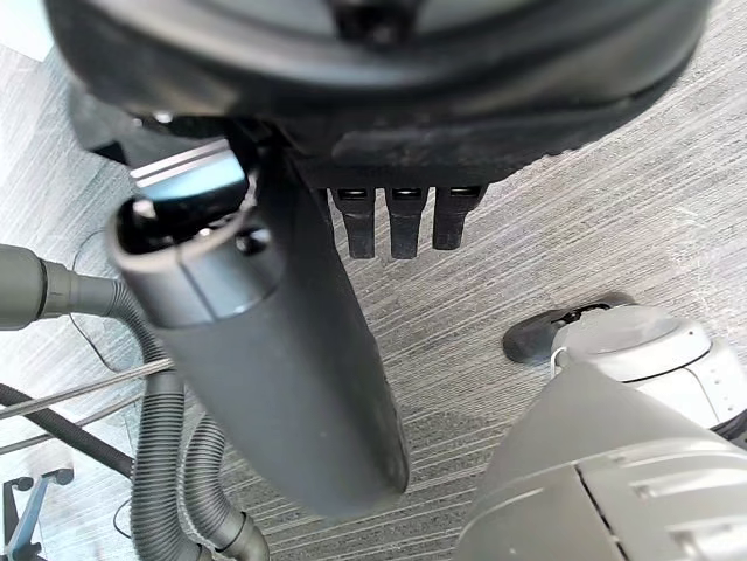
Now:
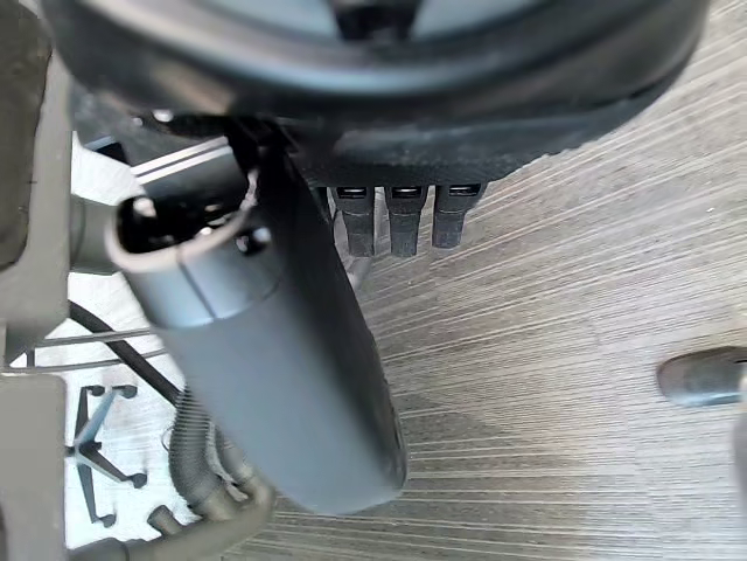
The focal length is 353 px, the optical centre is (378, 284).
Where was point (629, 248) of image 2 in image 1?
[568, 220]
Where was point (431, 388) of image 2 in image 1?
[409, 393]
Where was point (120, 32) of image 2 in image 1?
on the gripper
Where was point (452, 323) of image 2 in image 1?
[417, 322]
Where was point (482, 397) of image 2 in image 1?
[462, 391]
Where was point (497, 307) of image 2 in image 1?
[458, 299]
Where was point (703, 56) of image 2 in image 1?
hidden
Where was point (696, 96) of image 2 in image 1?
hidden
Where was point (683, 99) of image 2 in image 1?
hidden
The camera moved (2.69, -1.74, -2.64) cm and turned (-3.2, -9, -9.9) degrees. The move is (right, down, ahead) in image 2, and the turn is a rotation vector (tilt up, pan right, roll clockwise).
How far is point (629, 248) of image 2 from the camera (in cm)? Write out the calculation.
Match in image 1: (568, 220)
Lens distortion: small
Corrected for the turn = (568, 220) rotated by (3.2, 9, 9.9) degrees = (660, 234)
Shift in x = 660 − 629 = 31 px
Pixels from centre = 660 − 378 = 282 px
Depth = (focal length × move right − pixels from centre × move ahead) ÷ shift = (353 × 2.69 − 282 × (-2.64)) ÷ 31 = (949.57 − (-744.48)) ÷ 31 = 1694.05 ÷ 31 = 54.6 cm
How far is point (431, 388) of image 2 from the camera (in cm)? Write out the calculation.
Match in image 1: (409, 393)
Lens distortion: small
Corrected for the turn = (409, 393) rotated by (3.2, 9, 9.9) degrees = (447, 382)
Shift in x = 447 − 431 = 16 px
Pixels from centre = 447 − 378 = 69 px
Depth = (focal length × move right − pixels from centre × move ahead) ÷ shift = (353 × 2.69 − 69 × (-2.64)) ÷ 16 = (949.57 − (-182.16)) ÷ 16 = 1131.73 ÷ 16 = 70.7 cm
